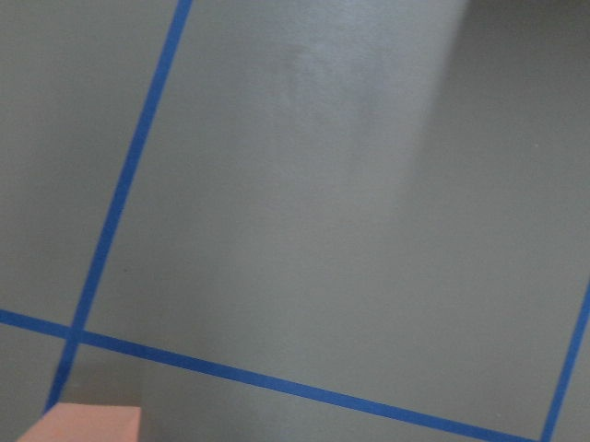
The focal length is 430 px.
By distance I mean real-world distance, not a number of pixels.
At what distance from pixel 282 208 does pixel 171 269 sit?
9.9cm

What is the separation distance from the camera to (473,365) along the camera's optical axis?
35.8 cm

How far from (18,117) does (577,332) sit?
485mm

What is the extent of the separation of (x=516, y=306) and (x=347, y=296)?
0.483 feet

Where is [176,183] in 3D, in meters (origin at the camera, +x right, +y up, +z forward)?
(-0.092, 0.028, 0.328)

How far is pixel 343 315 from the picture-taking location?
34.5 cm

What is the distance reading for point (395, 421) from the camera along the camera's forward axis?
1.154 feet

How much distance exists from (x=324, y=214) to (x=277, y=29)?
5.89 inches

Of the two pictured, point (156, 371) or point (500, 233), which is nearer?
point (156, 371)

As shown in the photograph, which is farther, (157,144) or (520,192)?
(520,192)

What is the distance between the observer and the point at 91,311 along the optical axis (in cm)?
32.4

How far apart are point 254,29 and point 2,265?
0.262 m

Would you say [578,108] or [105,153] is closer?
[105,153]

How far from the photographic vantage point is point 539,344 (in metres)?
0.364

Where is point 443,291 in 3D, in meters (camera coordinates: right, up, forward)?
(0.123, -0.060, 0.353)

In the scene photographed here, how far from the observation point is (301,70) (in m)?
0.336

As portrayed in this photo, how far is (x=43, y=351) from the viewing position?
0.320 m

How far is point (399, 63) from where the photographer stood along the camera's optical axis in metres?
0.345

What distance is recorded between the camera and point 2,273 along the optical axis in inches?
12.45

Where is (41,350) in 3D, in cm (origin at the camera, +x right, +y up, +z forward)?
(-19.1, -9.9, 32.0)

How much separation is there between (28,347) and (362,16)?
1.198 ft
